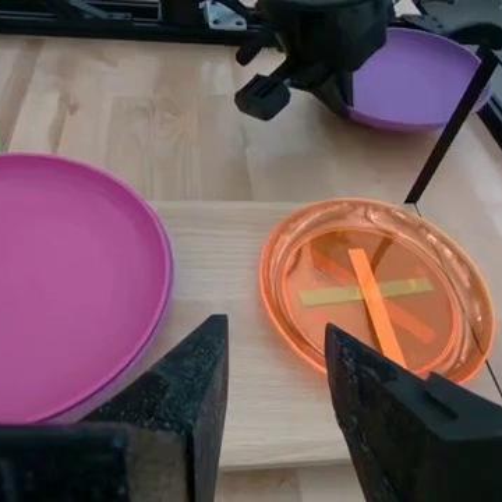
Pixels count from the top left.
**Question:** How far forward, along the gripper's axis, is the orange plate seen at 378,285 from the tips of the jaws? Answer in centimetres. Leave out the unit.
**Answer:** 18.9

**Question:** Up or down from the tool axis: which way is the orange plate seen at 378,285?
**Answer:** down

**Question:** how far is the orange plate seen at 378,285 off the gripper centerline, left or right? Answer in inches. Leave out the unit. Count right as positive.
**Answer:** 3.6

